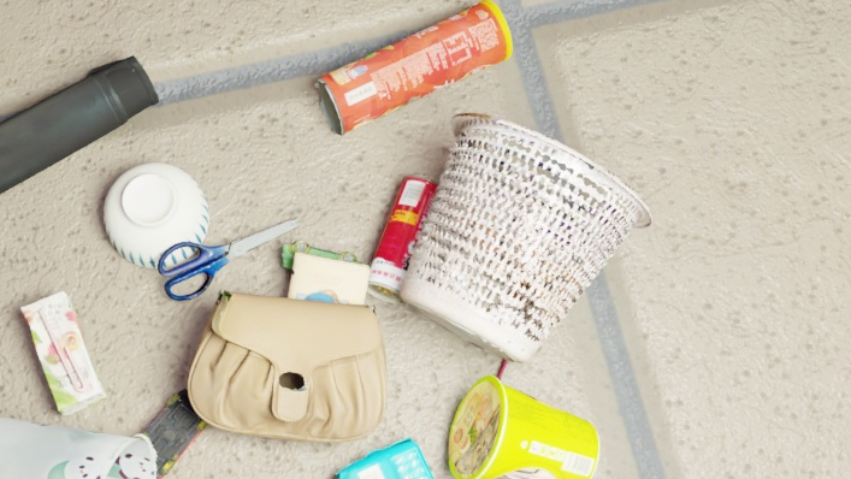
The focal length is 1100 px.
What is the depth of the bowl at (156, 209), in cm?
120.2
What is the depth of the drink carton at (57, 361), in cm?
117.8
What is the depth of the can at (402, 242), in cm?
119.6
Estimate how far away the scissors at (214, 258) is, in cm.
121.2
